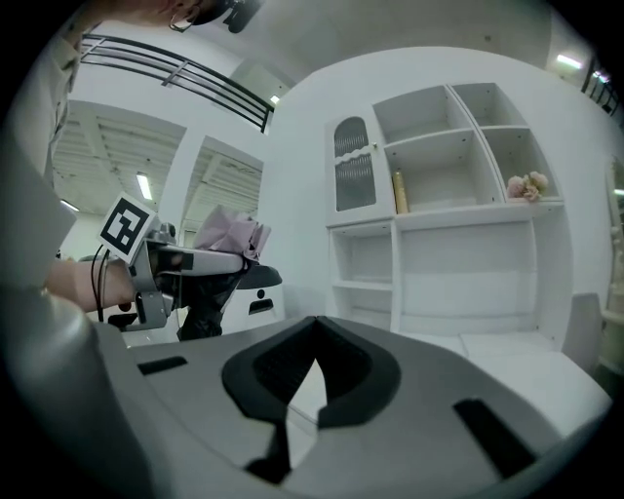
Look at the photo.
In this photo, of pixel <227, 329> and the bottle at <401, 192>, the more distant one is pixel <227, 329>.
The distance between the camera and pixel <312, 267> comes out to 105.3 centimetres.
The image puts pixel <225, 136> at a depth of 130.9 centimetres.
Measured point to point, the bottle at <401, 192> and pixel <312, 267> are 73.4 centimetres apart.
From the lens, pixel <314, 252> is about 105.2 centimetres away.
The estimated depth of pixel <262, 162> from the camera is 173.9 centimetres.
Of the pair pixel <406, 208> and pixel <346, 239>, the one farther out is pixel <346, 239>.
